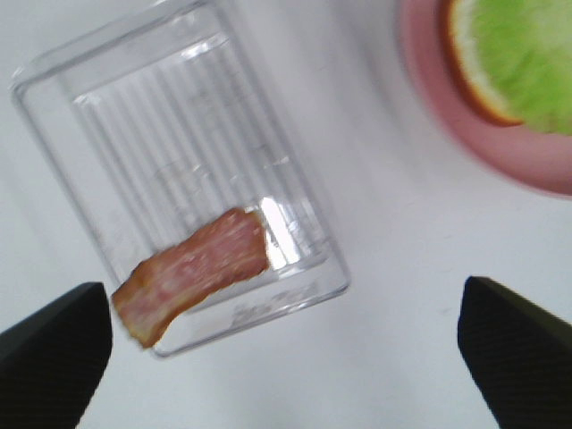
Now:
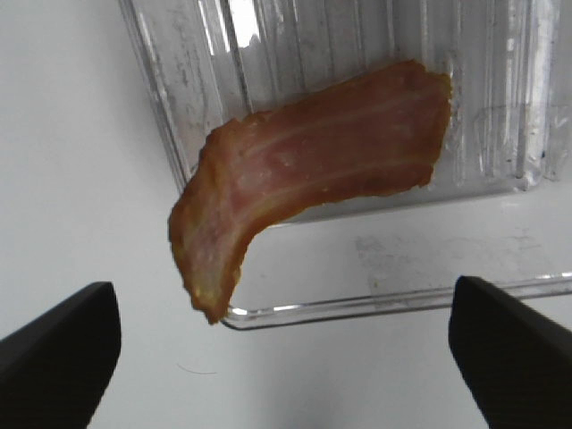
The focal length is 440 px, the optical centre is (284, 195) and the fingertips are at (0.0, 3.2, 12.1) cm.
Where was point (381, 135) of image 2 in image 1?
[234, 247]
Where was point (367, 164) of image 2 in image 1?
[231, 265]
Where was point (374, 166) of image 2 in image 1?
[235, 265]
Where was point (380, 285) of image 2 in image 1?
[238, 321]
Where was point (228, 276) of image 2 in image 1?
[156, 331]
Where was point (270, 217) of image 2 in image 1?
[186, 304]
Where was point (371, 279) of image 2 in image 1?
[234, 320]
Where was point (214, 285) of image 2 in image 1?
[145, 331]
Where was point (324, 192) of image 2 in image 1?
[214, 284]
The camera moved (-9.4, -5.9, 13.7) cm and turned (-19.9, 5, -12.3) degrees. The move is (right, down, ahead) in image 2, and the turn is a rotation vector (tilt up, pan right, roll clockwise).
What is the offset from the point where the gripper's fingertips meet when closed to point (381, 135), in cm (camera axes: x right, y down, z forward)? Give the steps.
In image 1: (234, 247)
Lens distortion: small
Corrected for the turn = (234, 247) rotated by (19.9, -5, 12.3) degrees = (199, 76)
Parallax in x = 199 - 381 = -182 px
Pixels from centre = 199 - 284 = -85 px
Depth = (focal length × move right - pixels from centre × move ahead) / parallax = (440 × (-9.4) - (-85) × 13.7) / (-182) = (-4136 - (-1164.5)) / (-182) = -2971.5 / (-182) = 16.3 cm
Right of the camera = (x - centre x) × depth / focal length = (381 - 284) × 16.3 / 440 = 3.6 cm
Down from the camera = (y - centre y) × depth / focal length = (135 - 195) × 16.3 / 440 = -2.2 cm
Offset = (right, down, depth) - fingertips = (3.6, -2.2, 16.3) - (0.0, 3.2, 12.1) = (3.6, -5.4, 4.2) cm
Between the fingers? no
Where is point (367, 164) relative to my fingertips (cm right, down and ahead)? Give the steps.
In image 1: (231, 265)
Lens distortion: small
Corrected for the turn = (231, 265) rotated by (19.9, -5, 12.3) degrees = (193, 94)
Parallax in x = 193 - 367 = -174 px
Pixels from centre = 193 - 284 = -91 px
Depth = (focal length × move right - pixels from centre × move ahead) / parallax = (440 × (-9.4) - (-91) × 13.7) / (-174) = (-4136 - (-1246.7)) / (-174) = -2889.3 / (-174) = 16.6 cm
Right of the camera = (x - centre x) × depth / focal length = (367 - 284) × 16.6 / 440 = 3.1 cm
Down from the camera = (y - centre y) × depth / focal length = (164 - 195) × 16.6 / 440 = -1.2 cm
Offset = (right, down, depth) - fingertips = (3.1, -1.2, 16.6) - (0.0, 3.2, 12.1) = (3.1, -4.4, 4.5) cm
Between the fingers? no
